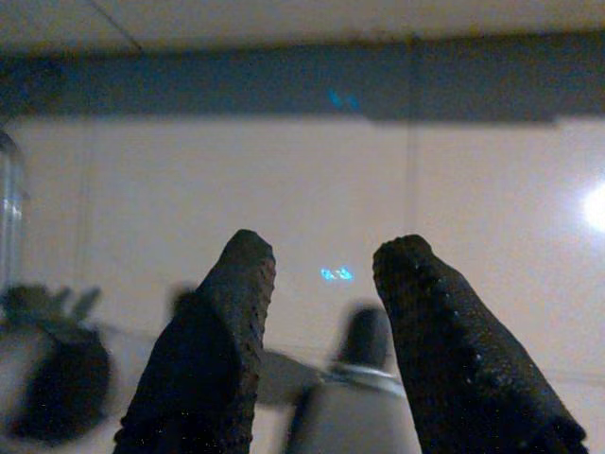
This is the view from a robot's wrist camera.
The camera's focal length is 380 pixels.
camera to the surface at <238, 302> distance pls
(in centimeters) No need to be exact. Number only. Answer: 7
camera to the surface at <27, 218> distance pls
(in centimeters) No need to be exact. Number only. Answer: 72
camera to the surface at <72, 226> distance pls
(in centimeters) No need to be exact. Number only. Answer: 70
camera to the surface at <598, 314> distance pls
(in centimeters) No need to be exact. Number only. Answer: 52
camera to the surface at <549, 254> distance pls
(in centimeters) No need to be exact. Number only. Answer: 54
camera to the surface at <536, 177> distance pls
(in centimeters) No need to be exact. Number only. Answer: 55
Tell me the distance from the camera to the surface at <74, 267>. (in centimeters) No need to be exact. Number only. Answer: 70
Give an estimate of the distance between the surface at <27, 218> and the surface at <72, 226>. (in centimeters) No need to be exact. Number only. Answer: 10
